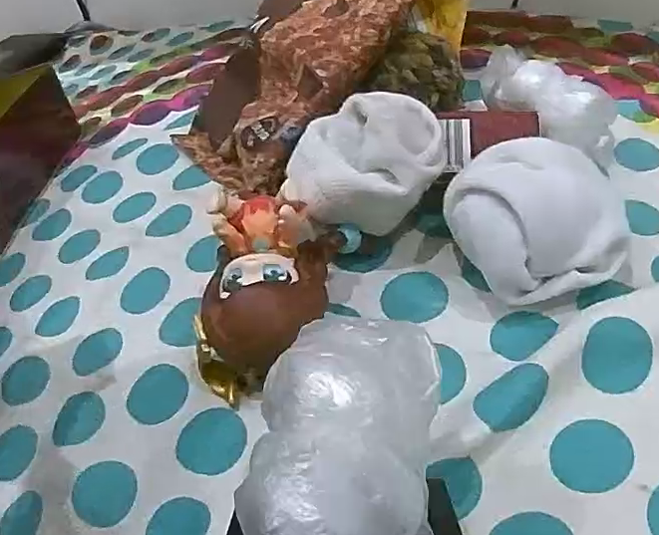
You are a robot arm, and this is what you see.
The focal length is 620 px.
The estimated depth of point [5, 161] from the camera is 315 mm.
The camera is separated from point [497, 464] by 165 mm.
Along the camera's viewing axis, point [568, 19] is 374 mm out.
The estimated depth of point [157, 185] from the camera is 319 mm.
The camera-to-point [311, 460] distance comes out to 99 mm.
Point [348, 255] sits 243 mm from the camera.
